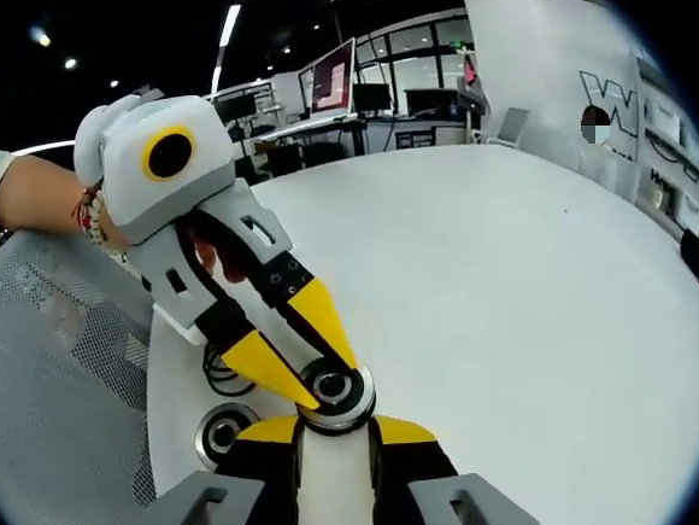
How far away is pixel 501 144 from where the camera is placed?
1.537 metres

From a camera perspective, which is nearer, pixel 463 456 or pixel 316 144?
pixel 463 456

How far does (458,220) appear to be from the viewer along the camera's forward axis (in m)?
0.291

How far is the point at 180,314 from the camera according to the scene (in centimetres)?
9.4

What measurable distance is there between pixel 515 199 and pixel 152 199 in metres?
0.452

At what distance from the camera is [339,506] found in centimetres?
7.7

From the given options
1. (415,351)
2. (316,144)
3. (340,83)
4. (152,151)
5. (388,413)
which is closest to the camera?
(152,151)

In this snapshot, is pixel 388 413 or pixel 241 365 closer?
pixel 241 365

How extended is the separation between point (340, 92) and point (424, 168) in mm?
330

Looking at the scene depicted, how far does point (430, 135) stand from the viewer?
6.053ft

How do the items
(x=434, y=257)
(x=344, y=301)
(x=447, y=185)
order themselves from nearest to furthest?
(x=344, y=301) → (x=434, y=257) → (x=447, y=185)

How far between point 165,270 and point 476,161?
0.691 metres

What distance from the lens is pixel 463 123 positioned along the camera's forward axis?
1840mm

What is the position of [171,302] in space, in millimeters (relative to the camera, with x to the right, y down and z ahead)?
(-80, 16, 93)

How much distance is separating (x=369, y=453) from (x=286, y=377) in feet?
0.184

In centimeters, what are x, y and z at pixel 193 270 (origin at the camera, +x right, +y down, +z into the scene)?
(-7.3, 0.2, 10.4)

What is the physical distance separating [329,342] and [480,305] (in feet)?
0.405

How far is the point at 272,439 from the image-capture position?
7.2cm

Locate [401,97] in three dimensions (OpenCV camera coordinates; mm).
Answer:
(741, -2312, 2948)

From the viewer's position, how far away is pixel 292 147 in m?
2.935

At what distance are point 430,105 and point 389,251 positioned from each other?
113.63 inches

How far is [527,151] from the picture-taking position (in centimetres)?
142.0

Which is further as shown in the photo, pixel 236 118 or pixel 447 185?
pixel 236 118
